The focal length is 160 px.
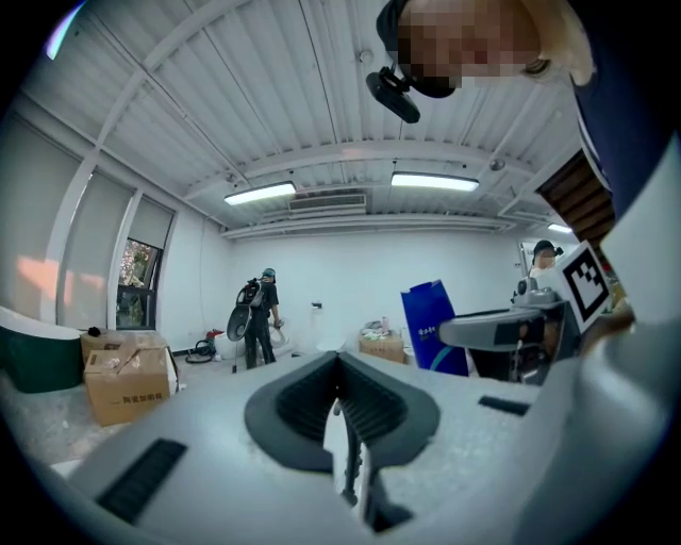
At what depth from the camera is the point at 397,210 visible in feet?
9.43

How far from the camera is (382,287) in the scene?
2.75 metres

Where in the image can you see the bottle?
(434,326)

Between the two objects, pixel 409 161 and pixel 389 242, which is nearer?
pixel 409 161

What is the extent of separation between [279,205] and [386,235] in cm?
207.5

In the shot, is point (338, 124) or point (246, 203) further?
point (246, 203)

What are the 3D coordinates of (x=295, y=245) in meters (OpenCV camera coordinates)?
(-0.859, -0.552, 3.148)

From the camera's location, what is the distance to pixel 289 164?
1.62 meters

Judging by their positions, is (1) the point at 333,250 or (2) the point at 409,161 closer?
(2) the point at 409,161

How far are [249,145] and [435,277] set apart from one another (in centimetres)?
341.2

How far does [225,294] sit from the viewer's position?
10.172ft

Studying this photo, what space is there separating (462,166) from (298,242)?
3.01 m

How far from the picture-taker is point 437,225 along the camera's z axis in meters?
2.62

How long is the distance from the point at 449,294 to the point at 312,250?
2.67 m

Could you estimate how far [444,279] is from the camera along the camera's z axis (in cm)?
260.2

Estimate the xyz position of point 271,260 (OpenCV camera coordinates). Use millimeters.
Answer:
(-1361, -259, 3171)

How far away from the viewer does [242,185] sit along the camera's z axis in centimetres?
211.3

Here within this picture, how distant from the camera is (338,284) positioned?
2.87 meters
